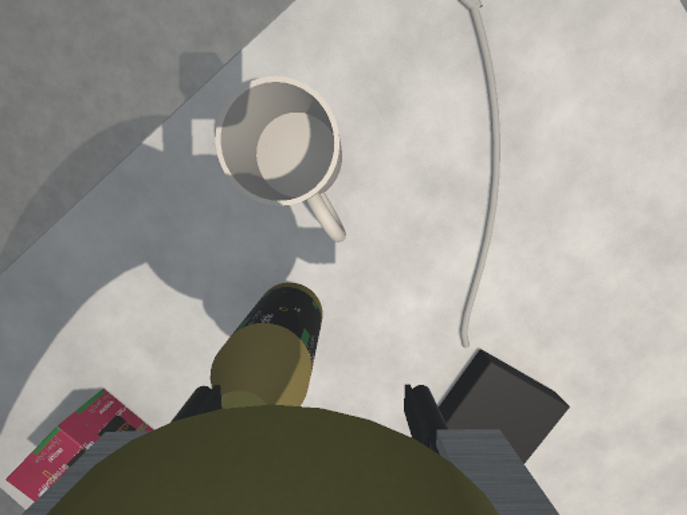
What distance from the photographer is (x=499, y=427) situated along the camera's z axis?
0.301 m

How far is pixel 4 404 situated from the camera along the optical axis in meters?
0.333

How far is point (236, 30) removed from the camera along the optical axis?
106.9 centimetres

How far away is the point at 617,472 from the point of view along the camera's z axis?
1.105 feet

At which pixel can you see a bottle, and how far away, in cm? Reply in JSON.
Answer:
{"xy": [271, 350], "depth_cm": 19.0}

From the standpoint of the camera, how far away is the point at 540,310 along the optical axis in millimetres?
307

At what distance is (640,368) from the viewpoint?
1.036 feet

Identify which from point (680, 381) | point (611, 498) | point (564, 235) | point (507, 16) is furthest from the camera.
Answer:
point (611, 498)

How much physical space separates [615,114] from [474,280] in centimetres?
16.8

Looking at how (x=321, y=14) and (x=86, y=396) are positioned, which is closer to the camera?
(x=321, y=14)

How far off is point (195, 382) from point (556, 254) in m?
0.340

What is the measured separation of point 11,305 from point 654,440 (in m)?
0.602

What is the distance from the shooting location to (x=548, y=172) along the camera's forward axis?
0.933 feet

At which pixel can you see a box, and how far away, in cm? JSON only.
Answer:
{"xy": [503, 404], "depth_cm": 29.7}

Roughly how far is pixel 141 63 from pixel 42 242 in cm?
105.2

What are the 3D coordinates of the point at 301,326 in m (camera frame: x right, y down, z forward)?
(-0.028, 0.045, 0.230)

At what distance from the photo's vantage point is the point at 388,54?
269 millimetres

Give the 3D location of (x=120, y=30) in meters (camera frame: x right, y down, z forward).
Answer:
(-0.683, -0.696, 1.074)

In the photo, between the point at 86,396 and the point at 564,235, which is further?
the point at 86,396

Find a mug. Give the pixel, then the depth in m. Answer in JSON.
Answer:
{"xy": [282, 146], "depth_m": 0.280}
